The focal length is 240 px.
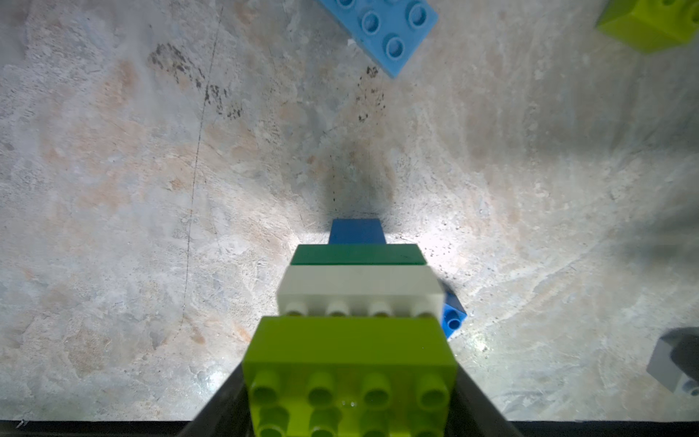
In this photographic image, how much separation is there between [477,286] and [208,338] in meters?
0.219

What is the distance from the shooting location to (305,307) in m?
0.096

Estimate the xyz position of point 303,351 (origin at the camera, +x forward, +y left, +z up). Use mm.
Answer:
(74, 13, -36)

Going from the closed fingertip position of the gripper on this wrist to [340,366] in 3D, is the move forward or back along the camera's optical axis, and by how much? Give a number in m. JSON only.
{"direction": "back", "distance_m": 0.025}

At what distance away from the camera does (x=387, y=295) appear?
0.310 ft

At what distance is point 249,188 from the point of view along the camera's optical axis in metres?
0.163

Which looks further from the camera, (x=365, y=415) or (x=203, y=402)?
(x=203, y=402)

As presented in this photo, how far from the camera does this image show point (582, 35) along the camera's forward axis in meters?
0.128

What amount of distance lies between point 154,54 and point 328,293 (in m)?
0.161

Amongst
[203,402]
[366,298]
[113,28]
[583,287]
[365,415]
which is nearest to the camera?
[365,415]

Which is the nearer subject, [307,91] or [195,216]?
[307,91]

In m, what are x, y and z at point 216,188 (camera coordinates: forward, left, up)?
(0.164, 0.087, 0.021)

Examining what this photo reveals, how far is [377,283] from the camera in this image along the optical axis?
0.100m

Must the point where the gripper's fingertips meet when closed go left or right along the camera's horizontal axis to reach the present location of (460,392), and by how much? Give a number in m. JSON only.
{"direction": "right", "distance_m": 0.034}

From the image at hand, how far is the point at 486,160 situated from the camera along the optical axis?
0.492 ft

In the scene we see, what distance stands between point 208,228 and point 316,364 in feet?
0.463

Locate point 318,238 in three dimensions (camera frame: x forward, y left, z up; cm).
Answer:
(17.2, 1.9, -1.0)

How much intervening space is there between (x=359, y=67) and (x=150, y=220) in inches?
6.73

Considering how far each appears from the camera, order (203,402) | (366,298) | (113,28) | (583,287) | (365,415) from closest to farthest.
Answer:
1. (365,415)
2. (366,298)
3. (113,28)
4. (583,287)
5. (203,402)

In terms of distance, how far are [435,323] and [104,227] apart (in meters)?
0.228

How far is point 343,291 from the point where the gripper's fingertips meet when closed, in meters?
0.025

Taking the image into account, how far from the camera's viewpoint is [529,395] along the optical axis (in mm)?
209

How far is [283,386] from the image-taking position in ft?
0.236

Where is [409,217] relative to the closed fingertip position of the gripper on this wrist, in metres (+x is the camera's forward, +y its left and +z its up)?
(0.069, -0.043, 0.054)

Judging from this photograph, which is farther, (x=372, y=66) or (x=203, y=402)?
(x=203, y=402)

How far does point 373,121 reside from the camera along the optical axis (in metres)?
0.146

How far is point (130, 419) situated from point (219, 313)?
0.176 meters
